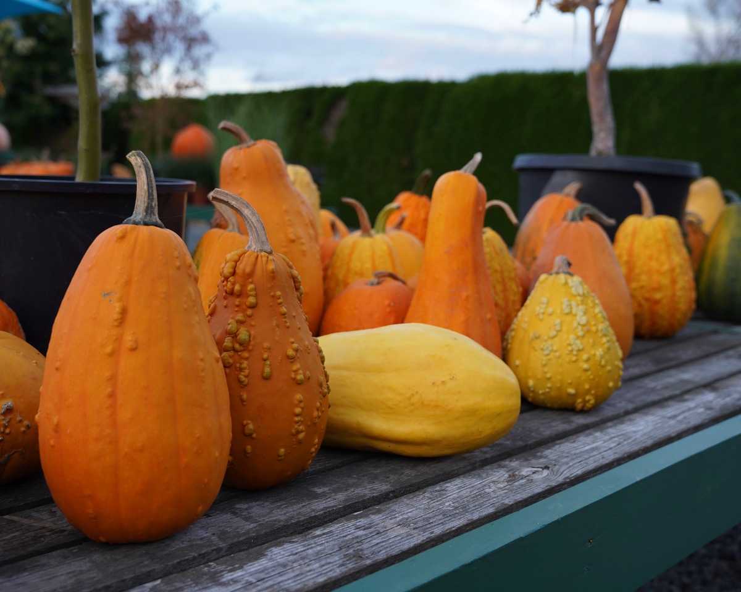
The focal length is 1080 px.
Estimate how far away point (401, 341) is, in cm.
87.5
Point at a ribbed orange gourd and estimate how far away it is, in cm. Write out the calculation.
Location: (134, 385)
Edges: (132, 541), (134, 151)
Span in pixels = sqrt((134 - 132)^2 + (541 - 151)^2) = 390 px
Real span: about 24.8 cm
Distance from the camera = focal length * real span / span in pixels = 1080 * 24.8 / 390 = 68.7 cm
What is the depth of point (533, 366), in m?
0.985
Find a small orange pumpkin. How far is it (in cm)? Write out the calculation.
Location: (266, 362)
Edges: (244, 200), (281, 481)
Span in pixels = sqrt((281 - 244)^2 + (481 - 200)^2) = 283 px
Real span: about 20.0 cm
Distance from the camera = focal length * real span / span in pixels = 1080 * 20.0 / 283 = 76.3 cm
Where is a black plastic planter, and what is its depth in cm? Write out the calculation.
Location: (607, 182)
Edges: (519, 176), (700, 176)
Span in pixels = 700 - 519 = 181 px
Real span: about 25.2 cm
Distance from the camera = focal length * real span / span in pixels = 1080 * 25.2 / 181 = 150.4 cm
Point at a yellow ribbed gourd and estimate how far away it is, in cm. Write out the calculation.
Location: (416, 391)
Edges: (332, 382), (519, 402)
Span in pixels = sqrt((519 - 332)^2 + (402 - 382)^2) = 188 px
Real span: about 14.8 cm
Distance from the camera = focal length * real span / span in pixels = 1080 * 14.8 / 188 = 85.0 cm
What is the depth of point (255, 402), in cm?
74.9
